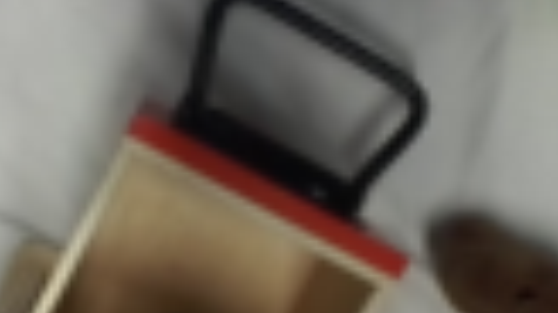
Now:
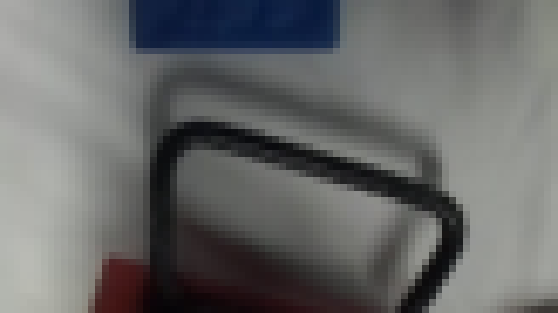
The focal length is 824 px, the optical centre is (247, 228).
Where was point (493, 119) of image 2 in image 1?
[459, 48]
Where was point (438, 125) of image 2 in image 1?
[418, 45]
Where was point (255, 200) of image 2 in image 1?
[270, 73]
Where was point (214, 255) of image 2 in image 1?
[228, 112]
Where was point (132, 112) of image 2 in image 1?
out of view
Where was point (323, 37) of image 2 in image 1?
out of view
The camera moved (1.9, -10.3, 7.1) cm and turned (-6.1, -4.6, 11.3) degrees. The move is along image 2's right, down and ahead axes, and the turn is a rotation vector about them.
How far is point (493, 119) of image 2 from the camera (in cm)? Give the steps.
Match in image 1: (459, 48)
Lens distortion: small
Without the rotation = (459, 48) rotated by (6.1, 4.6, -11.3) degrees = (488, -99)
Parallax in y = -99 - 119 = -218 px
Pixels from centre = -99 - 228 = -327 px
Depth = (focal length * move down - pixels from centre * move ahead) / parallax = (824 * (-10.3) - (-327) * 7.1) / (-218) = (-8487.2 - (-2321.7)) / (-218) = -6165.5 / (-218) = 28.3 cm
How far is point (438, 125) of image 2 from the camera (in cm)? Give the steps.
Match in image 1: (418, 45)
Lens distortion: small
Without the rotation = (418, 45) rotated by (6.1, 4.6, -11.3) degrees = (444, -92)
Parallax in y = -92 - 125 = -217 px
Pixels from centre = -92 - 228 = -320 px
Depth = (focal length * move down - pixels from centre * move ahead) / parallax = (824 * (-10.3) - (-320) * 7.1) / (-217) = (-8487.2 - (-2272)) / (-217) = -6215.2 / (-217) = 28.6 cm
